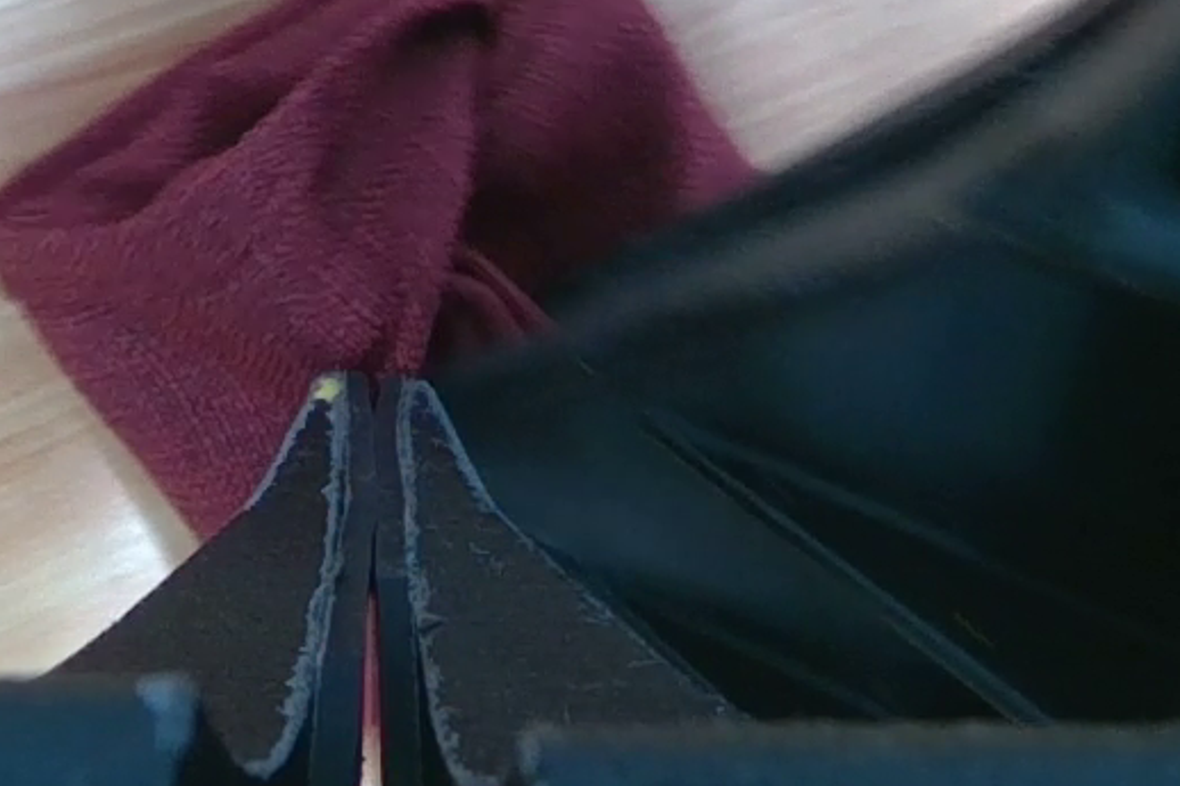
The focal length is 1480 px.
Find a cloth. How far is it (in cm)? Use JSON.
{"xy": [317, 208], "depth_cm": 15.9}
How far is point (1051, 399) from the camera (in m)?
0.103
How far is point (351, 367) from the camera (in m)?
0.157
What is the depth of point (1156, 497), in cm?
10.1
